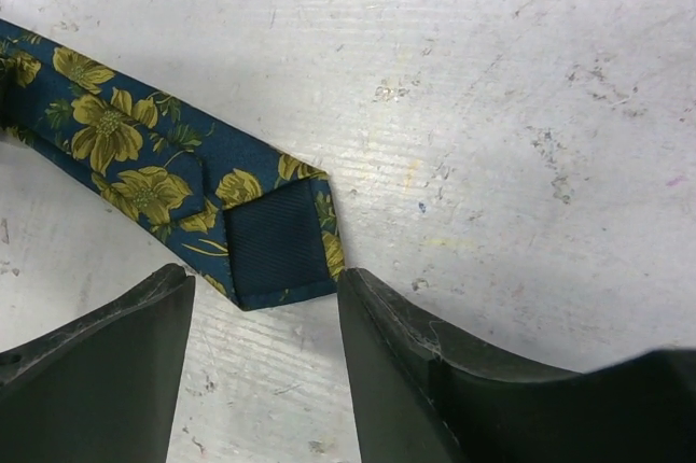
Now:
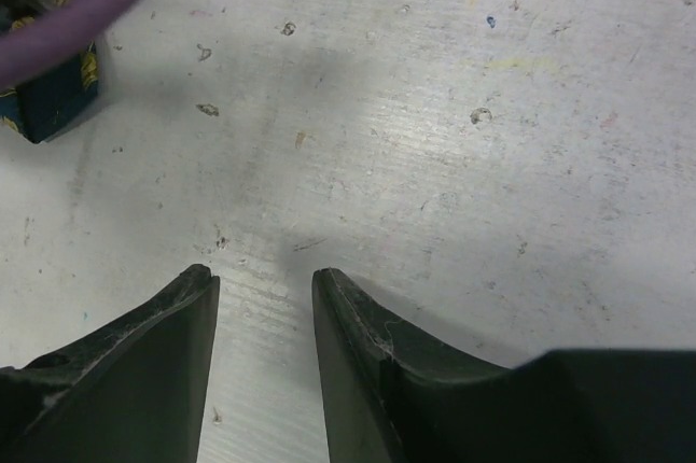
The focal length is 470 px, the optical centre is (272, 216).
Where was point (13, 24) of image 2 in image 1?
moved
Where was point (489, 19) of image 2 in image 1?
[421, 205]
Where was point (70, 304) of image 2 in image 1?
hidden
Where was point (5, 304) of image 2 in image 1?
hidden
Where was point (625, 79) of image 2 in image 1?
[527, 259]
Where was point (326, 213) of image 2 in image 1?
[300, 363]
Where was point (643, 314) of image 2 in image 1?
hidden
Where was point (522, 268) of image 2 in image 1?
hidden
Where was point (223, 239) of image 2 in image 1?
[212, 383]
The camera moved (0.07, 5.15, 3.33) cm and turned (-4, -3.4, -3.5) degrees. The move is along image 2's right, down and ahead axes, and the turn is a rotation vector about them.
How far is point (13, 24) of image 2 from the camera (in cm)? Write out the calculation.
In image 1: it moved, so can't triangulate
Depth by eye ~ 8.4 cm
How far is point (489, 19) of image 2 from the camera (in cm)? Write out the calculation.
In image 1: (421, 205)
Lens distortion: small
Without the rotation = (421, 205) rotated by (4, 3.4, 3.5) degrees = (454, 182)
Disparity in y = 182 - 19 = 163 px
Pixels from centre = 182 - 216 = -34 px
Depth = (focal length * move down - pixels from centre * move ahead) / disparity = (470 * 5.15 - (-34) * 3.33) / 163 = (2420.5 - (-113.22)) / 163 = 2533.72 / 163 = 15.5 cm
